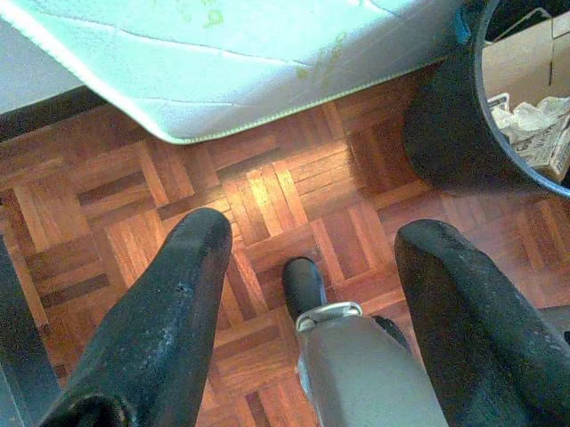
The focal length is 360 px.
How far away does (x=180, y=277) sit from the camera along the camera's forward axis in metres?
0.067

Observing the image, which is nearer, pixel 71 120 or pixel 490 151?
pixel 490 151

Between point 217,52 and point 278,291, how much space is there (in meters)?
0.429

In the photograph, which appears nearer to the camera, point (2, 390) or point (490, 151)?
point (490, 151)

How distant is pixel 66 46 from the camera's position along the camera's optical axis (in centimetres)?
26.7

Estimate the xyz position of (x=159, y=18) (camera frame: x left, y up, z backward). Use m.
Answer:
(0.097, 0.151, -0.273)

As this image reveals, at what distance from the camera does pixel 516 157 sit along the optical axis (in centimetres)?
38.7

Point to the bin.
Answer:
(444,124)

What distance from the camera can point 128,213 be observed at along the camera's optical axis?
64.4 cm

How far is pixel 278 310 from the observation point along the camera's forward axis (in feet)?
2.125

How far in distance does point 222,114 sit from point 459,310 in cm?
49.8

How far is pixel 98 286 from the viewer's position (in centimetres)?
64.0

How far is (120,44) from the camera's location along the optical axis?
0.937 feet

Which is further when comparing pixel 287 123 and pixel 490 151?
pixel 287 123

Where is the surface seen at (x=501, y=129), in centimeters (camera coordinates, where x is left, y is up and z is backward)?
(-31.4, 12.3, -51.3)

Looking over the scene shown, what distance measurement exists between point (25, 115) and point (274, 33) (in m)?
0.484

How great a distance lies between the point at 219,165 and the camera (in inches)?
25.56

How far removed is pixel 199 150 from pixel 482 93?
45.7 centimetres
